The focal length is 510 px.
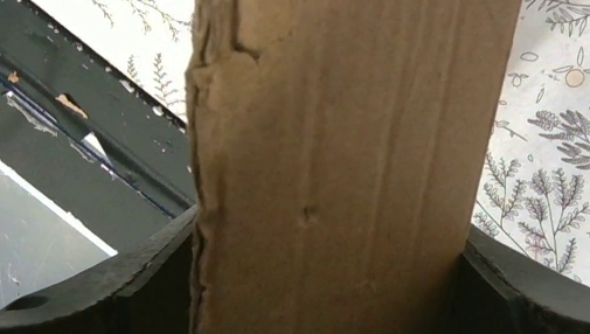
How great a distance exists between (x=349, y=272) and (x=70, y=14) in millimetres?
295

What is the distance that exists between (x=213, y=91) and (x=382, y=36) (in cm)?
2.6

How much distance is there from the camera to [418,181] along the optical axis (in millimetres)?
87

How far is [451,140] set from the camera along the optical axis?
0.086 metres

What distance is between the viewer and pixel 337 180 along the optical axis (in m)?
0.083

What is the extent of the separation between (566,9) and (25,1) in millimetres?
318

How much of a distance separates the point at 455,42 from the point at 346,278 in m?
0.045

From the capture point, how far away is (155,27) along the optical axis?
0.305 m

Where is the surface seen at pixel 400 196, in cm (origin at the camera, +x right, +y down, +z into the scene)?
(1.8, 0.5, 8.7)

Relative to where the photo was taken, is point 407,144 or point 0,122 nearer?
point 407,144

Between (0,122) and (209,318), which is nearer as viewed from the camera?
(209,318)

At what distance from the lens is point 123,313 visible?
0.244 feet

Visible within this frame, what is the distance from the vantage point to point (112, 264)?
9.6cm

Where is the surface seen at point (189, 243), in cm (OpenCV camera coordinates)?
(-2.2, 1.6, 10.6)

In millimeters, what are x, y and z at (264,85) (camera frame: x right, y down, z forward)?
(-4, -12, 74)

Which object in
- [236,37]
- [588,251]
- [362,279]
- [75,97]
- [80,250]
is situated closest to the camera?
[236,37]

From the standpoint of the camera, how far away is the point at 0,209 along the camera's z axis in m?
0.402

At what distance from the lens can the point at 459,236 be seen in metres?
0.096

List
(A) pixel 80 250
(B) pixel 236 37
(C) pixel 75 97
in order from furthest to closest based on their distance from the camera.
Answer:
1. (A) pixel 80 250
2. (C) pixel 75 97
3. (B) pixel 236 37

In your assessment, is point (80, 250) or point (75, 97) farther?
point (80, 250)

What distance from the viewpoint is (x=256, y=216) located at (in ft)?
0.270
